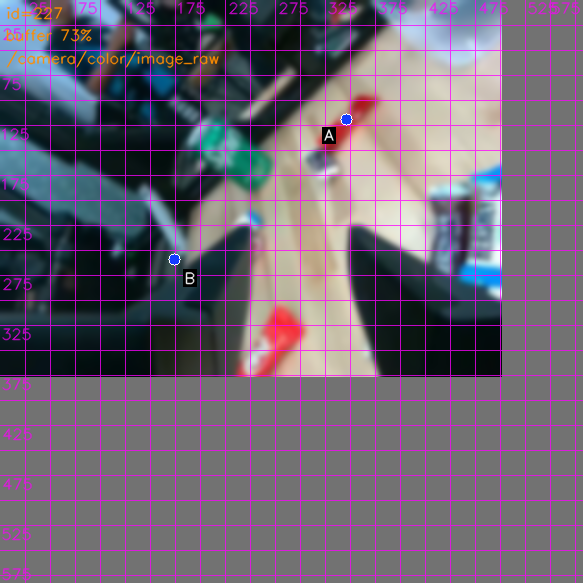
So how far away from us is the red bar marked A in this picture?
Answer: The red bar marked A sits about 425 mm away.
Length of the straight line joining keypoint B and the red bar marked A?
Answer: Roughly 392 mm.
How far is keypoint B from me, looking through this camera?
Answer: Approximately 627 mm.
